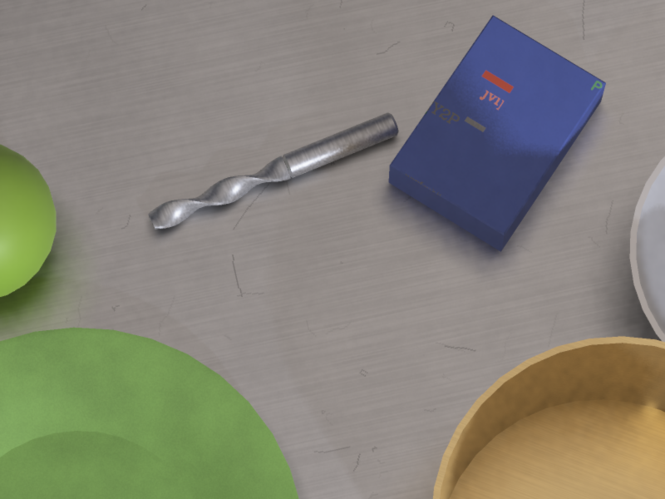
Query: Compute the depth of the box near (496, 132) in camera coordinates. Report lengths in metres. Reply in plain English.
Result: 1.29 m or so.
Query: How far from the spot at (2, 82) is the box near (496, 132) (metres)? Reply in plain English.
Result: That's roughly 0.25 m.
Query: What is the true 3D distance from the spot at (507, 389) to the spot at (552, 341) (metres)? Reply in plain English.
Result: Straight line: 0.09 m.
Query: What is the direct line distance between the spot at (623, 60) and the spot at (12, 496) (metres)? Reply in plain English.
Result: approx 0.37 m
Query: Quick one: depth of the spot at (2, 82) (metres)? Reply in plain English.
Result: I'd say 1.33 m.
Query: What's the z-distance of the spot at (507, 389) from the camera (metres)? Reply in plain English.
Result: 1.20 m or so.
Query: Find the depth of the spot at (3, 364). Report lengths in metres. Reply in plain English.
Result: Close to 1.27 m.
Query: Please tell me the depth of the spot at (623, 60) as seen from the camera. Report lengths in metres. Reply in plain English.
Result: The spot at (623, 60) sits about 1.33 m away.
